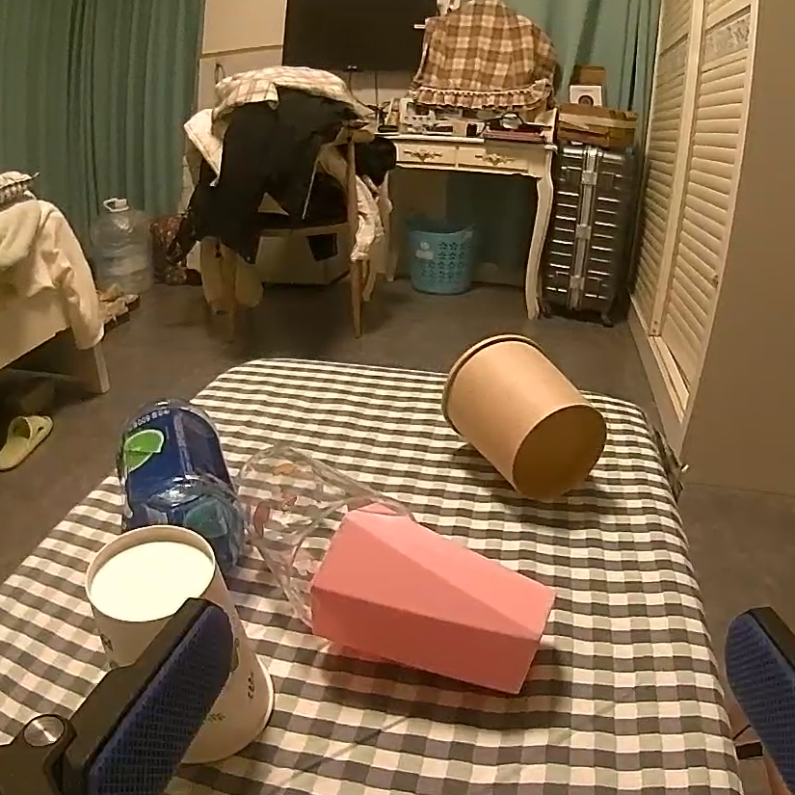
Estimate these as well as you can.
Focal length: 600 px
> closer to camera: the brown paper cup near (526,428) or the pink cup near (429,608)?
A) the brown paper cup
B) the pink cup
B
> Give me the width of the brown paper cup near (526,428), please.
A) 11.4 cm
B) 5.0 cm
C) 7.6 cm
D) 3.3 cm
C
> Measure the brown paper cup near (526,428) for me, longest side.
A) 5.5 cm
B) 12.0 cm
B
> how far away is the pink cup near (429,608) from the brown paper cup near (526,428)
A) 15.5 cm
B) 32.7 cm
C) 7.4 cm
A
